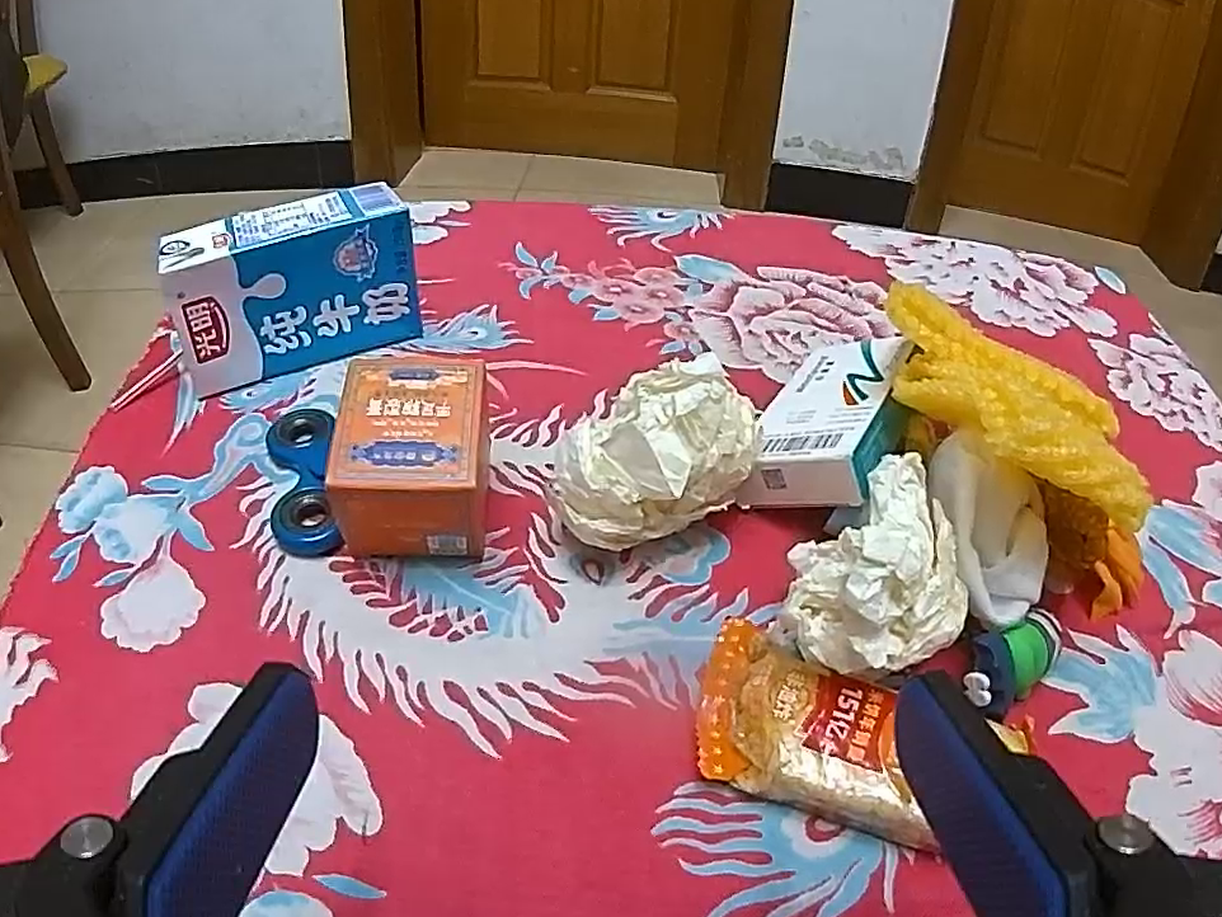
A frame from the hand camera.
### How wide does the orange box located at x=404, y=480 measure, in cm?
4.6 centimeters

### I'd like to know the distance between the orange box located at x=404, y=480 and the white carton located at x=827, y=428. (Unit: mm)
137 millimeters

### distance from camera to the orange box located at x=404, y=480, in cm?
21.6 centimeters

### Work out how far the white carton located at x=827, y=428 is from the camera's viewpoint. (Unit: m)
0.255 meters

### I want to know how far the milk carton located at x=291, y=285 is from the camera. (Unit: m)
0.297 meters

